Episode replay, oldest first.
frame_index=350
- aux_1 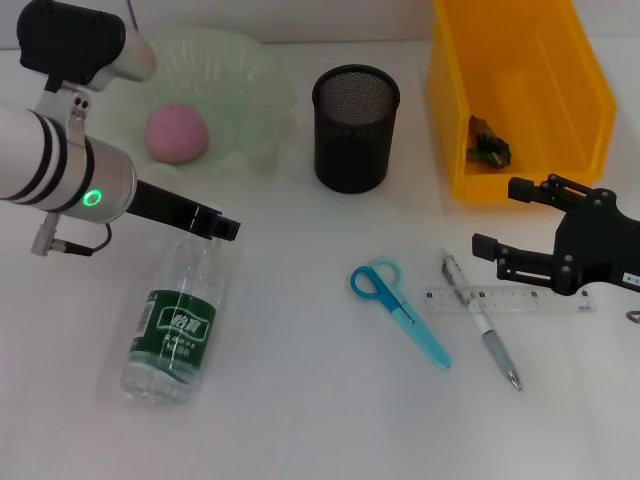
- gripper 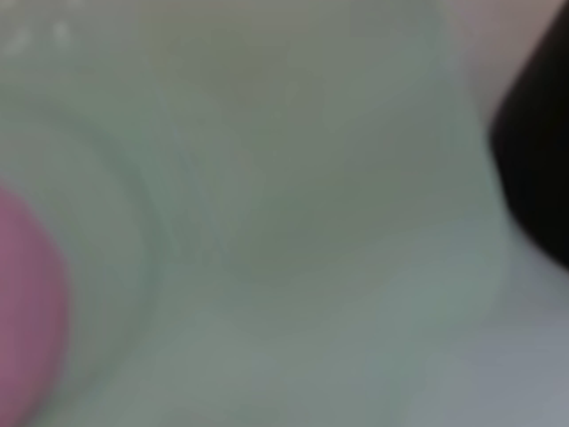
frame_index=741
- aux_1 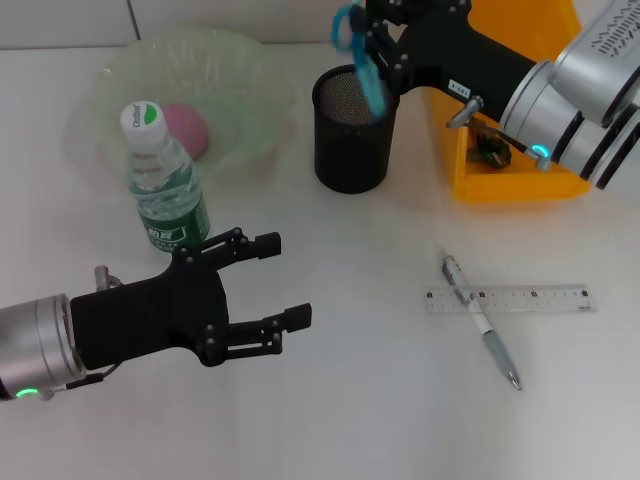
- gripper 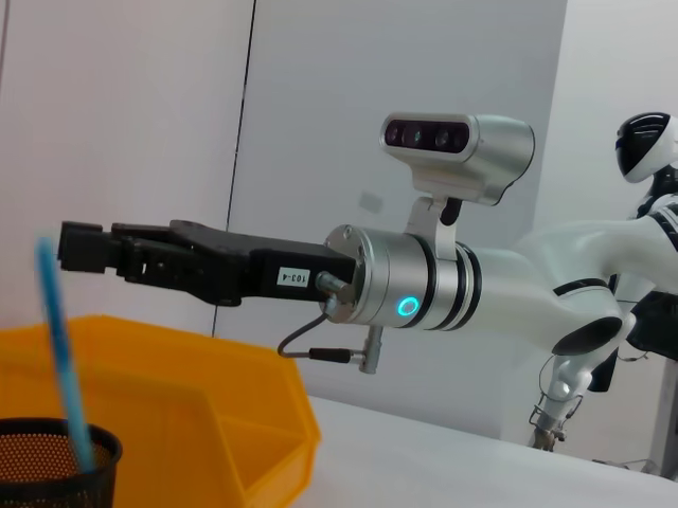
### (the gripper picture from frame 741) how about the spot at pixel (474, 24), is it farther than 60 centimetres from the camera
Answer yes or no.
Yes

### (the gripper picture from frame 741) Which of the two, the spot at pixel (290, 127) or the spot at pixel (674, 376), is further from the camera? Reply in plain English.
Of the pair the spot at pixel (290, 127) and the spot at pixel (674, 376), the one farther out is the spot at pixel (674, 376).

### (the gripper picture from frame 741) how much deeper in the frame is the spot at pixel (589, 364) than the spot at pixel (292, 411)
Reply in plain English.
The front-to-back separation from the spot at pixel (292, 411) back to the spot at pixel (589, 364) is 125.0 centimetres.

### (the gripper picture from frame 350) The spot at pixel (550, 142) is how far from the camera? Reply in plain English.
The picture puts the spot at pixel (550, 142) at a depth of 26.1 centimetres.

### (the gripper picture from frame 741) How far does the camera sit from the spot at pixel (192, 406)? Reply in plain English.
From where the picture was taken, the spot at pixel (192, 406) is about 37.6 centimetres away.

